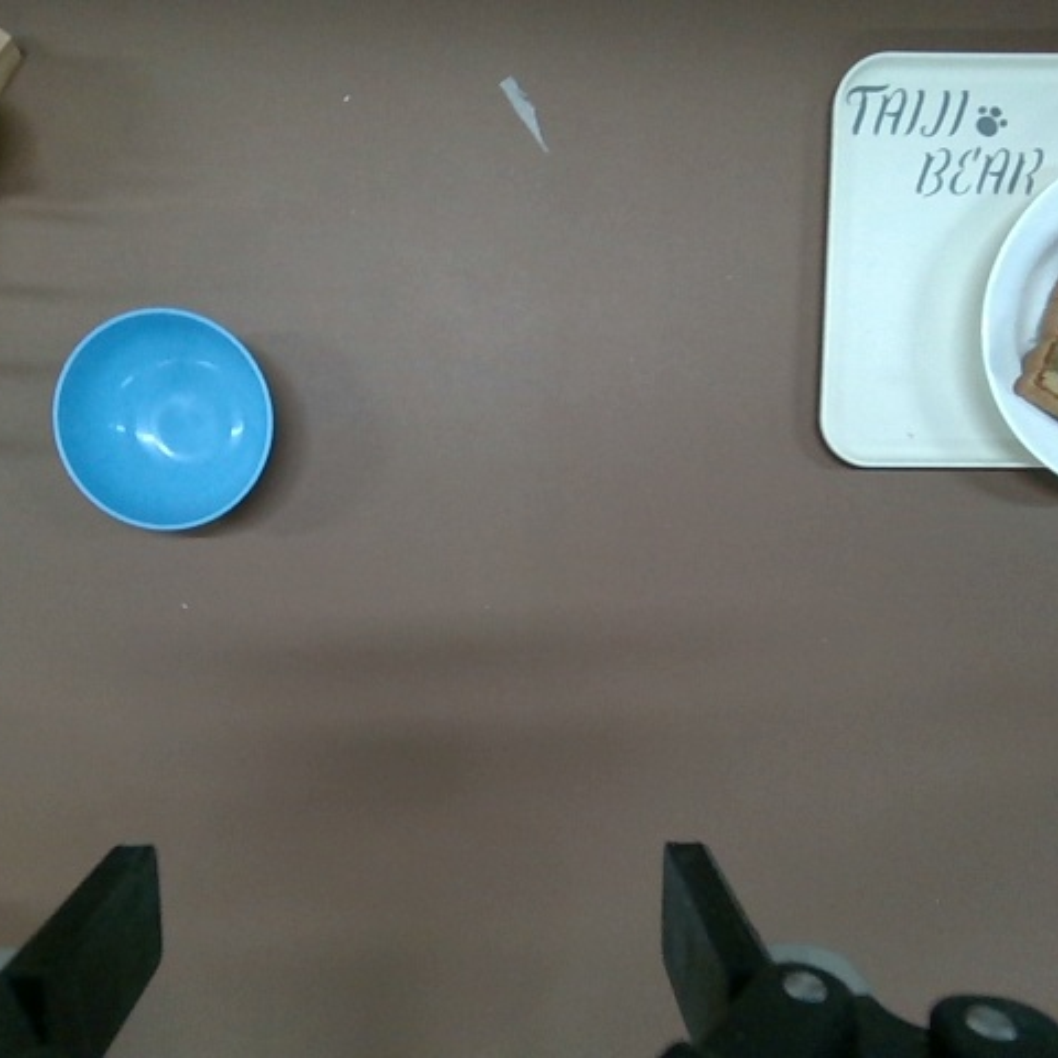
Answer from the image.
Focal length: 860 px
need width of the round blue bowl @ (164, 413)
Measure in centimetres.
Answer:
The width across the round blue bowl @ (164, 413) works out to 13.1 cm.
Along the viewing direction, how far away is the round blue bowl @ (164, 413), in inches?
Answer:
The depth of the round blue bowl @ (164, 413) is 21.8 in.
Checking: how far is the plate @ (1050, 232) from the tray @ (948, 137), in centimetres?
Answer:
The estimated distance from the tray @ (948, 137) to the plate @ (1050, 232) is 9.0 cm.
